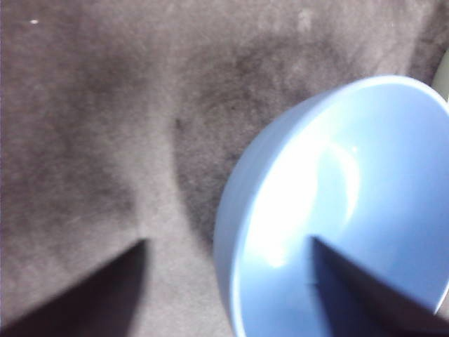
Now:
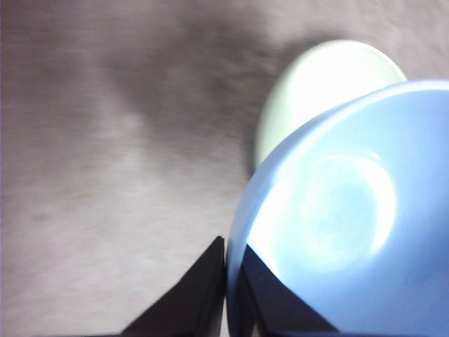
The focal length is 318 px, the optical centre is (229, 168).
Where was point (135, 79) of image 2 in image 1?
out of view
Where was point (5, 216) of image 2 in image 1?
[131, 113]
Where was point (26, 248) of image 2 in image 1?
[149, 168]
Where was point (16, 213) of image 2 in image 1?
[146, 112]
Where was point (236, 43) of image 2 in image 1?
out of view
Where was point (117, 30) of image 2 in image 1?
out of view
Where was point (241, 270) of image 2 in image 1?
on the gripper
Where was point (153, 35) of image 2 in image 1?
out of view
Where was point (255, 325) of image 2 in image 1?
on the gripper
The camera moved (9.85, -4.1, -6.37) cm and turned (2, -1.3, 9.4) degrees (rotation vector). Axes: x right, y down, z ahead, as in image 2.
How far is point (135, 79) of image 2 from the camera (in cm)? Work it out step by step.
Match in image 1: out of view, so can't triangulate
Depth ≈ 22.7 cm
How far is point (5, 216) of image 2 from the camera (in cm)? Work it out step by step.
Match in image 1: (131, 113)
Lens distortion: small
With the camera's turn undone = (131, 113) rotated by (-2, 1.3, -9.4) degrees = (133, 141)
Parallax in x = 133 - 5 = 128 px
Pixels from centre = 133 - 229 = -96 px
Depth = (focal length * move right - pixels from centre * move ahead) / parallax = (318 * 9.85 - (-96) * (-6.37)) / 128 = (3132.3 - 611.52) / 128 = 2520.78 / 128 = 19.7 cm
